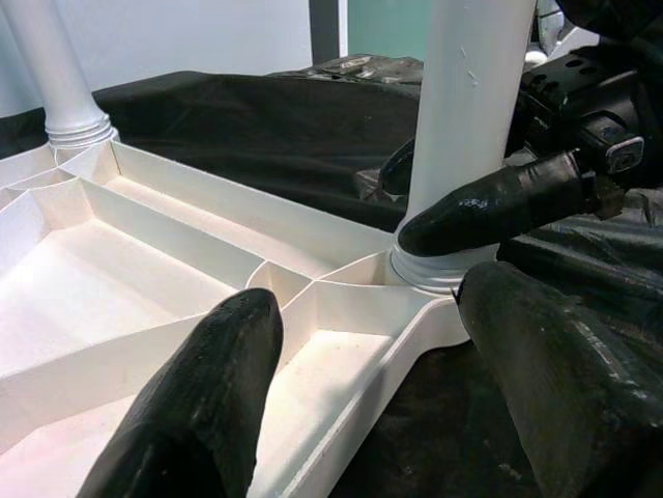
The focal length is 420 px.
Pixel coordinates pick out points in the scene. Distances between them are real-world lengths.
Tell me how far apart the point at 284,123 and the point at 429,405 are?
0.985ft

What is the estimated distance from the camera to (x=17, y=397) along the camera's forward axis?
149 millimetres

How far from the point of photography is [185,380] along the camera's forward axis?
63 millimetres

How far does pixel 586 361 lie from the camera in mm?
62

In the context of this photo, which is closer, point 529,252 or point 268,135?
point 529,252

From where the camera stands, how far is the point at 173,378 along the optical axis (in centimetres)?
6.4

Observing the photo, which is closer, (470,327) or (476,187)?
(470,327)

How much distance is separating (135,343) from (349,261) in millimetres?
113

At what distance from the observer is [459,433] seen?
161 mm

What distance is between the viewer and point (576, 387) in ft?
0.204

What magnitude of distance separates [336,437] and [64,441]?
0.102m

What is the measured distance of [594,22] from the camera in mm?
153

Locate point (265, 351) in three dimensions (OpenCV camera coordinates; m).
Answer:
(-0.015, 0.021, 0.085)

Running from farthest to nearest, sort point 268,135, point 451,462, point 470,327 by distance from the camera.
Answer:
point 268,135 > point 451,462 > point 470,327

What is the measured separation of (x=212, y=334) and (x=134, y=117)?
1.314 ft

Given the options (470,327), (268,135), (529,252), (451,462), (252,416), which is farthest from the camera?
(268,135)

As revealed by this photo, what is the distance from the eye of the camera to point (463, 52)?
0.140 metres

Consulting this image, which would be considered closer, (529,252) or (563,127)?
(563,127)

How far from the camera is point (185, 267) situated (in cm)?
23.9

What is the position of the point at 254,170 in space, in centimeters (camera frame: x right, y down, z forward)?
(-6.5, -5.9, 33.1)

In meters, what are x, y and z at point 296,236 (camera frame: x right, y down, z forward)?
(-0.024, -0.006, 0.250)

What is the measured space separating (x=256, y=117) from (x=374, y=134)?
116 mm

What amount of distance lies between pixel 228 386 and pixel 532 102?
0.536ft
